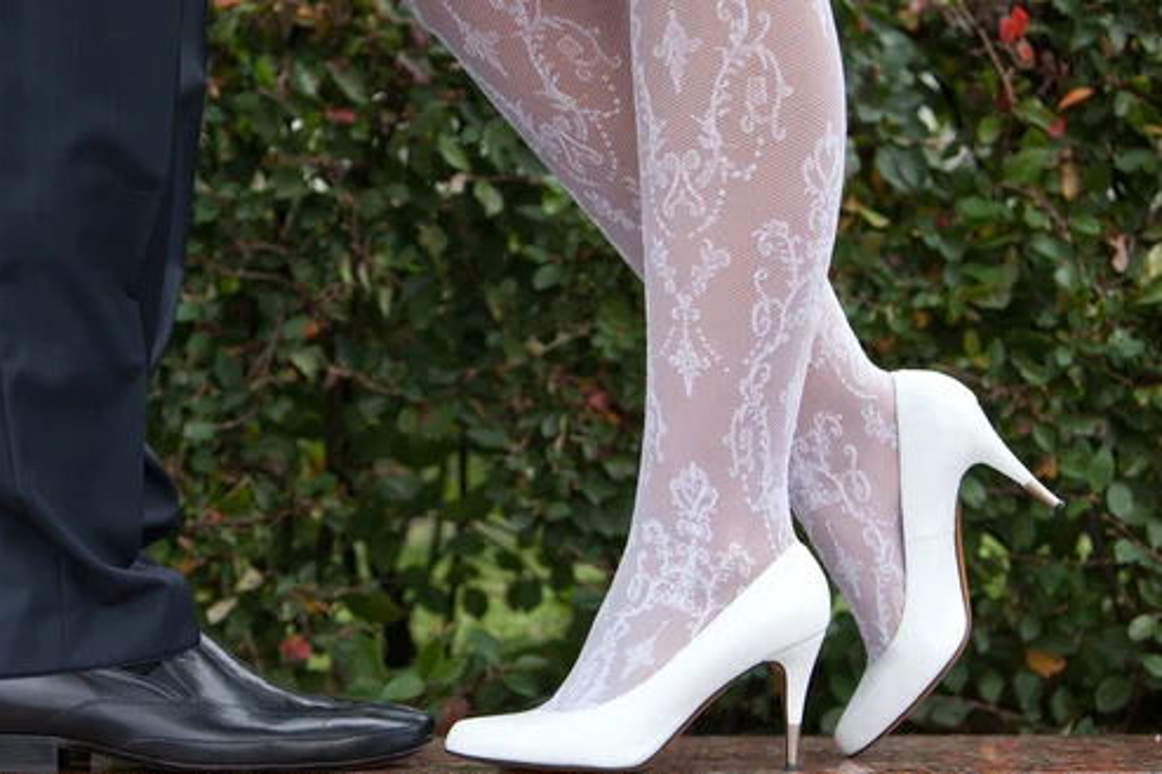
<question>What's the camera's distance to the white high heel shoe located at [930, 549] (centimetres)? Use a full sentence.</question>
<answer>The white high heel shoe located at [930, 549] is at a depth of 176.3 cm.</answer>
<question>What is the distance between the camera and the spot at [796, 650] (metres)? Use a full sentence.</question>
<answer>In camera coordinates, the spot at [796, 650] has a depth of 1.685 m.</answer>
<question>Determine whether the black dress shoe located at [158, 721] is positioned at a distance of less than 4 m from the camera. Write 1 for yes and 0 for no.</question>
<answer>1</answer>
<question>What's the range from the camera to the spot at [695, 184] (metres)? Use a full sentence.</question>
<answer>Relative to the camera, the spot at [695, 184] sits at a depth of 1.621 m.</answer>
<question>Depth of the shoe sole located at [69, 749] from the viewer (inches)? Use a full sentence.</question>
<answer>The shoe sole located at [69, 749] has a depth from the camera of 65.5 in.</answer>
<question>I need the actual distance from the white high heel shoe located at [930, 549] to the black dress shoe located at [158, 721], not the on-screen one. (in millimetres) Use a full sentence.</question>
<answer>The black dress shoe located at [158, 721] lies at a distance from the white high heel shoe located at [930, 549] of about 472 mm.</answer>
